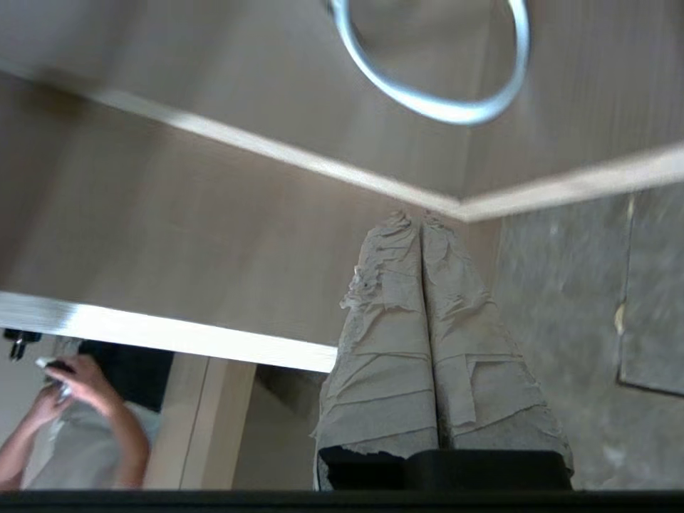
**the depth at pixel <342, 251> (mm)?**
Somewhere near 212 millimeters.

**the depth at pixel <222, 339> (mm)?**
Somewhere near 200 millimeters.

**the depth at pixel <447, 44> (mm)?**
Somewhere near 204 millimeters.

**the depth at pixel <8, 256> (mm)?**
Somewhere near 175 millimeters.

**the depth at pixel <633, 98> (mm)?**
Somewhere near 130 millimeters.

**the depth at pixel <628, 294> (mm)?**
Somewhere near 243 millimeters.

